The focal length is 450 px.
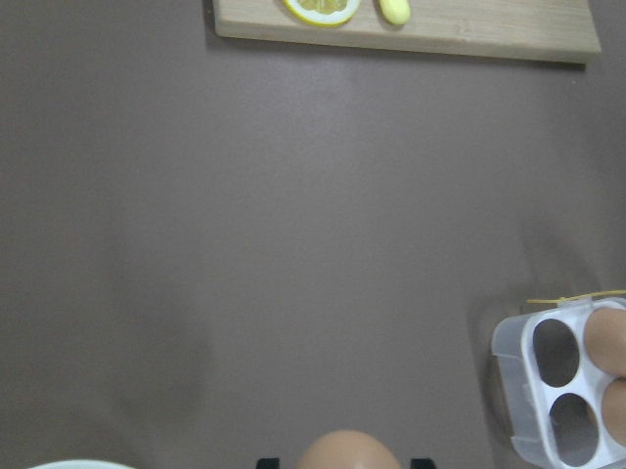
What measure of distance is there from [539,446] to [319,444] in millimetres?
186

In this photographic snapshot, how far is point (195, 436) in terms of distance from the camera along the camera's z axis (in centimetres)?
24.1

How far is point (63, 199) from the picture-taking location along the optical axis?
0.818 feet

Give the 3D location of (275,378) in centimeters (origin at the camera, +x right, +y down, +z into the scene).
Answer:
(-2.2, 8.1, 26.1)

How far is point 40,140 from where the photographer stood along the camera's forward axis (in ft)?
0.830

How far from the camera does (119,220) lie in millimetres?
256

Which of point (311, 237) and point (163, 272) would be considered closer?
point (163, 272)

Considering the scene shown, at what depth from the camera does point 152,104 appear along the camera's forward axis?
0.277 m

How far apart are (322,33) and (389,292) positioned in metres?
0.182

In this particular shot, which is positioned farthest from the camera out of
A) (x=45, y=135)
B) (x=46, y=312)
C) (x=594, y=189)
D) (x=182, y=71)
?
(x=594, y=189)

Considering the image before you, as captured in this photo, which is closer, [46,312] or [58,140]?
[46,312]

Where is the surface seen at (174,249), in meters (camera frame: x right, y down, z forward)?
(-0.080, 0.007, 0.261)

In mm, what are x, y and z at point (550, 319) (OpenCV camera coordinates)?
(154, 54, 295)

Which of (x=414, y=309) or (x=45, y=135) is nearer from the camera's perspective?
(x=45, y=135)

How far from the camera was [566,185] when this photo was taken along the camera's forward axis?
0.368 meters

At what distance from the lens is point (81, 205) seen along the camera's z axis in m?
0.252

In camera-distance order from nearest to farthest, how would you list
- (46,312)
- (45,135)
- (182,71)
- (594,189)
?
(46,312) < (45,135) < (182,71) < (594,189)

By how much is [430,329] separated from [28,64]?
0.292 m

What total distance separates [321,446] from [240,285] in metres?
0.130

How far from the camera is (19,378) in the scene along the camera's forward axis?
0.223m

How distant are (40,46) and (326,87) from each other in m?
0.177

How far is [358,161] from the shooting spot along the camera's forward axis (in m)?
0.313
